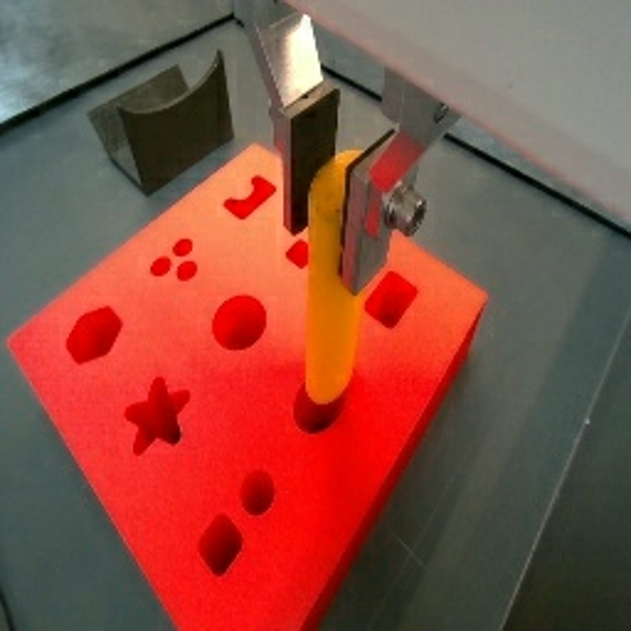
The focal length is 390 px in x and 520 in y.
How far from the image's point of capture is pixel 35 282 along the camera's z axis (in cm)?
34.8

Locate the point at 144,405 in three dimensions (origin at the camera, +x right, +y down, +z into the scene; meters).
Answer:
(-0.097, 0.039, 0.227)

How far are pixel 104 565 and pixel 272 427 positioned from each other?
121 mm

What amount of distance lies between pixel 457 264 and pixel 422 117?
27.2cm

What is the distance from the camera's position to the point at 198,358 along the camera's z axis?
0.785 feet

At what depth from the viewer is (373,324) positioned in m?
0.249

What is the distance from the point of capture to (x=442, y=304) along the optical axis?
0.256 metres

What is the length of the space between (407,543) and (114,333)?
223mm

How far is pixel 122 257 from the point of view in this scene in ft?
0.939

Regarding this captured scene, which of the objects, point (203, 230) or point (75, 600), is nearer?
point (75, 600)

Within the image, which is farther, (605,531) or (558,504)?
(558,504)

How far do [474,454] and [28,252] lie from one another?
0.413 meters

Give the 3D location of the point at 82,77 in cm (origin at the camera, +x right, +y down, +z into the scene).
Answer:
(-30.7, -24.6, 52.0)

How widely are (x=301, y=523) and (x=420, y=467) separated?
0.325 feet

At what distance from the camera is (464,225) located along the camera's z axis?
14.52 inches

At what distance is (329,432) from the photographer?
0.699ft

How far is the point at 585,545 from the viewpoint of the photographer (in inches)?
8.01

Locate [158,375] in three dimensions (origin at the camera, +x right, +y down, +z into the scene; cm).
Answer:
(-9.1, 2.6, 23.4)

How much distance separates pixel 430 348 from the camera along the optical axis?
23.9 centimetres

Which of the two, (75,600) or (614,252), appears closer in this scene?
(75,600)

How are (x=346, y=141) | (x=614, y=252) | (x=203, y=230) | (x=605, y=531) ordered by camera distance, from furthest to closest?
(x=346, y=141) > (x=614, y=252) > (x=203, y=230) > (x=605, y=531)

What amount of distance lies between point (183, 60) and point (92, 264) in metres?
0.329

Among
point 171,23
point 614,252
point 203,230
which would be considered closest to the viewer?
point 203,230
